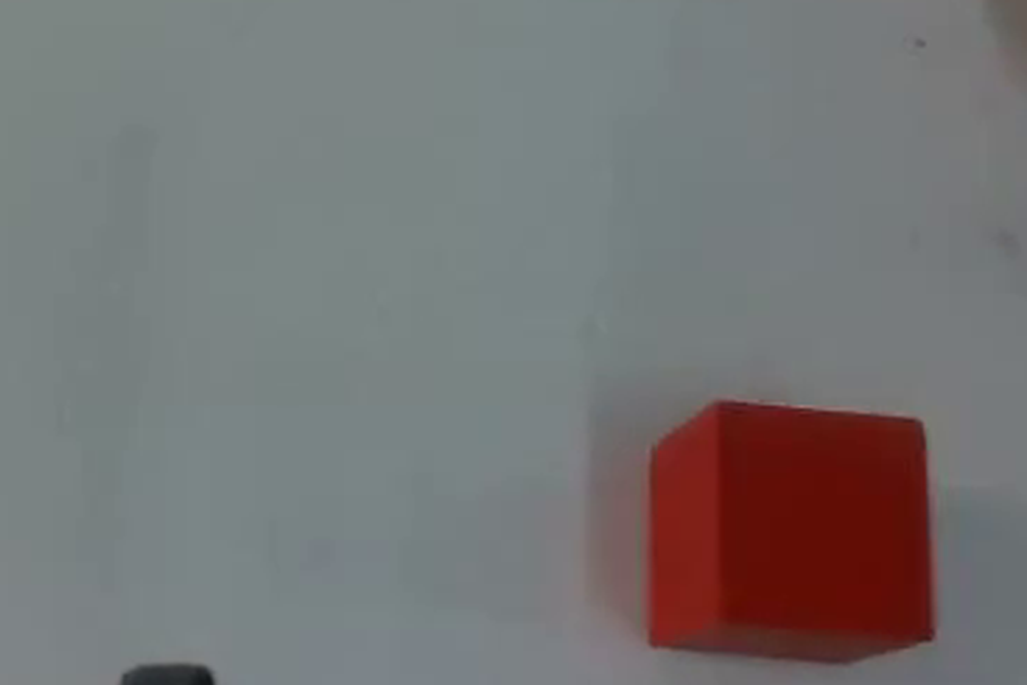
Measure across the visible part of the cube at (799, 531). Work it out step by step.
Real size ≈ 6.7 cm
Edges: (645, 531), (930, 531)
Size in pixels = 930 - 645 = 285 px
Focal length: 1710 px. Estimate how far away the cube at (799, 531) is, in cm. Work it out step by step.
Distance from the camera = focal length * real size / size in pixels = 1710 * 6.7 / 285 = 40.2 cm
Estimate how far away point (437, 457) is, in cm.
41.6
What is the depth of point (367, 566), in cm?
40.5
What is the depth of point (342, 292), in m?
0.43
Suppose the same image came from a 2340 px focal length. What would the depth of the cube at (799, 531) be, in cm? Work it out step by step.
Distance from the camera = focal length * real size / size in pixels = 2340 * 6.7 / 285 = 55.0 cm
